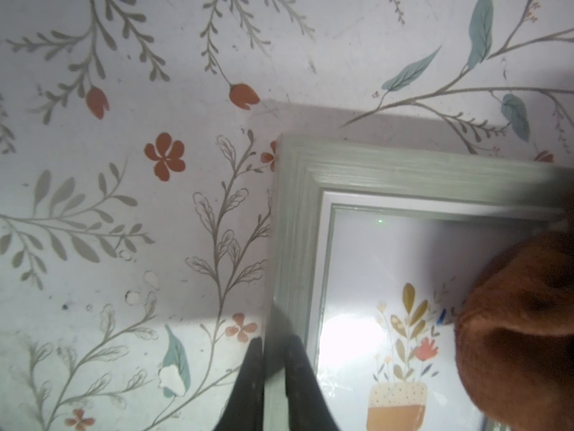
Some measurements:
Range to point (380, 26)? Looks like 10.0 cm.
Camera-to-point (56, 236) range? 9.9 cm or so.
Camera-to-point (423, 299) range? Close to 11.8 cm.
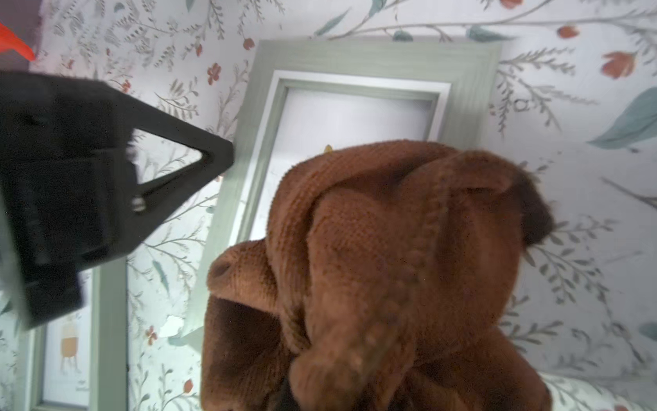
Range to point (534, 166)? Looks like 12.0 cm.
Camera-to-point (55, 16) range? 36.8 cm or so.
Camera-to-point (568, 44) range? Close to 11.6 cm.
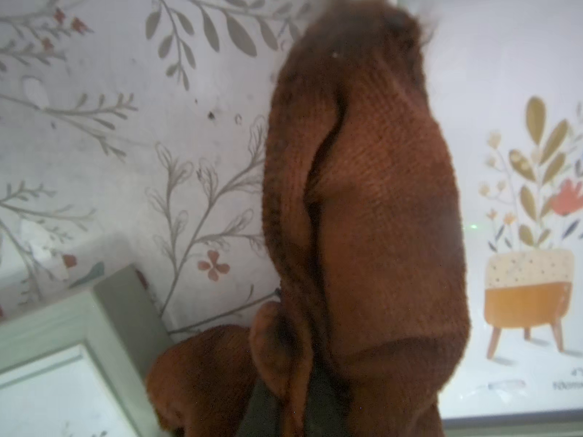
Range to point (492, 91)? Looks like 8.0 cm.
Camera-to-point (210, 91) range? 8.9 cm or so.
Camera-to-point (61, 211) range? Close to 10.1 cm.
